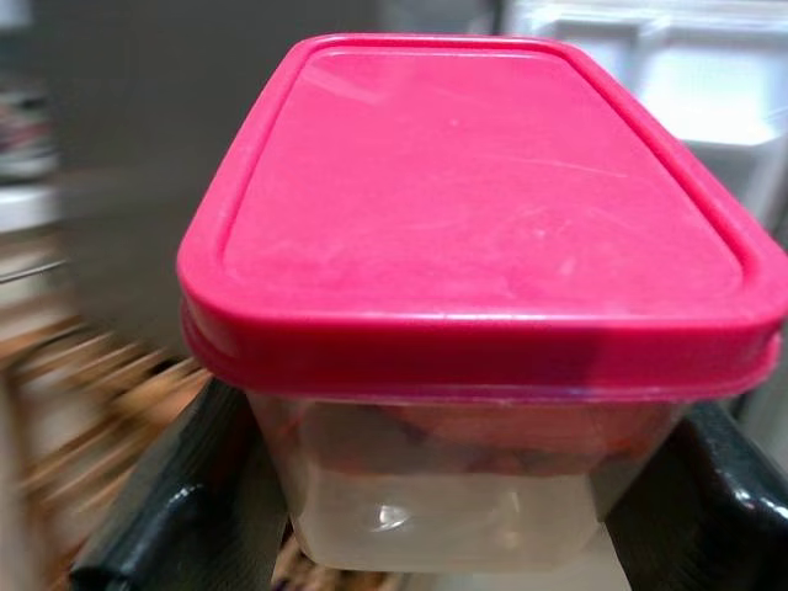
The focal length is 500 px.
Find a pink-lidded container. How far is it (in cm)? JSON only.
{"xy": [469, 282], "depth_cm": 5.3}
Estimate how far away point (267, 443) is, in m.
0.066
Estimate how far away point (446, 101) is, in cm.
8.2
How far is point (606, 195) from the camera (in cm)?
6.2
